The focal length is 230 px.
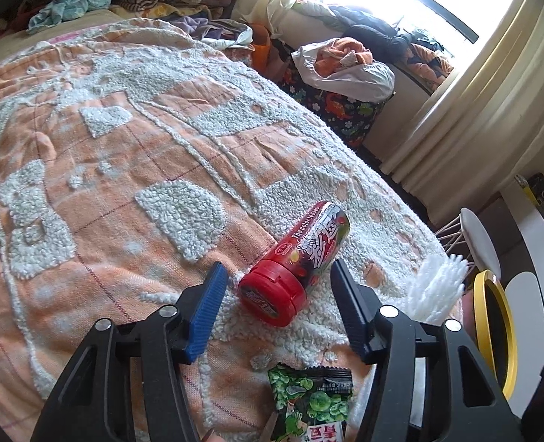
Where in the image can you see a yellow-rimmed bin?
(501, 329)

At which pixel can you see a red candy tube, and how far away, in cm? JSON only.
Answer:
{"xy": [295, 269], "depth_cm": 11.6}

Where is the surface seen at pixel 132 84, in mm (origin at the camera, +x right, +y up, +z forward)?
(-159, 152, 192)

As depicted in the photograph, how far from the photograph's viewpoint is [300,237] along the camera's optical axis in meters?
0.133

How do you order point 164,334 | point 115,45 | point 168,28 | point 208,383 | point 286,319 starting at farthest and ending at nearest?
point 168,28 > point 115,45 > point 286,319 > point 208,383 > point 164,334

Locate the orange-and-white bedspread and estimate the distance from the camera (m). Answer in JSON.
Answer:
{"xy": [125, 160], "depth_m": 0.135}

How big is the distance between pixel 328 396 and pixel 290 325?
50 millimetres

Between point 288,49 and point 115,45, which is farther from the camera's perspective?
point 288,49

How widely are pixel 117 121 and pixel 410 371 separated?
0.775 feet

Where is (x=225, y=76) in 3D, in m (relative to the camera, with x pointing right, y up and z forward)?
(-0.065, 0.197, 0.267)

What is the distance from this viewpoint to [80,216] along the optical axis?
0.101 meters

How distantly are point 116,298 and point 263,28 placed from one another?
1.525 metres

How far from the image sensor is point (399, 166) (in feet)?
3.737

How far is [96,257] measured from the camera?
0.310ft

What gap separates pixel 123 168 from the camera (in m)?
0.131

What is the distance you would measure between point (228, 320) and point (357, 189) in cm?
18.9

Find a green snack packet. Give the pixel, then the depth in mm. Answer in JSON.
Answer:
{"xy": [309, 404], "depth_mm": 91}

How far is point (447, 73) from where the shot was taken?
30.95 inches

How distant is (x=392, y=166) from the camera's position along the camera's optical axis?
44.80 inches

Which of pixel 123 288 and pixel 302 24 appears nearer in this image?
pixel 123 288

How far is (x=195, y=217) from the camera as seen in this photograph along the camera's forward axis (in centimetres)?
13.6
